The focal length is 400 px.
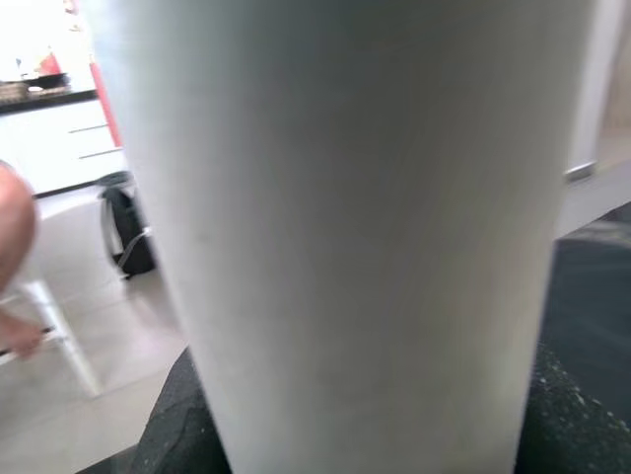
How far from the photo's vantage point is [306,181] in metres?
0.045

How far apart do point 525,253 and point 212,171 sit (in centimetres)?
4.2

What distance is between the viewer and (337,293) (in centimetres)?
5.0

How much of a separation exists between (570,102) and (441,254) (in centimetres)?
2.5

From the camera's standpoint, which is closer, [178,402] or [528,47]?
[528,47]

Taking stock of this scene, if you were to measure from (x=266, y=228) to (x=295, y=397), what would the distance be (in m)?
0.026

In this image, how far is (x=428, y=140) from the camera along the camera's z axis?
0.043 m

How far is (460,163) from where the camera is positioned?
0.045 m

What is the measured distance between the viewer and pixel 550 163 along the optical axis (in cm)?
4.9

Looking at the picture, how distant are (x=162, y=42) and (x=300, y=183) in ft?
0.070

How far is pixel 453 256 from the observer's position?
0.049 m

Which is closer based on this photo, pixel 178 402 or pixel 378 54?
pixel 378 54

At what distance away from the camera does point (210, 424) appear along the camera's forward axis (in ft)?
0.209

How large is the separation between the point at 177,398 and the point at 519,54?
0.068 metres

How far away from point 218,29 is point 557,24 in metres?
0.036

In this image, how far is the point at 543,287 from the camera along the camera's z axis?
59 millimetres

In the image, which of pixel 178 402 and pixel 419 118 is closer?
pixel 419 118

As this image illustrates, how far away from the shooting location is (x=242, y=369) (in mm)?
58

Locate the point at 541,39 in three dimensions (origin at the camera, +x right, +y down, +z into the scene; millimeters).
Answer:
(25, -21, 42)

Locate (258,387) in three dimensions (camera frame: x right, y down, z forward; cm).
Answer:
(-0.8, 2.2, 5.9)

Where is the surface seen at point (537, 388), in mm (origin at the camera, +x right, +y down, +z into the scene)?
(36, 24, 64)
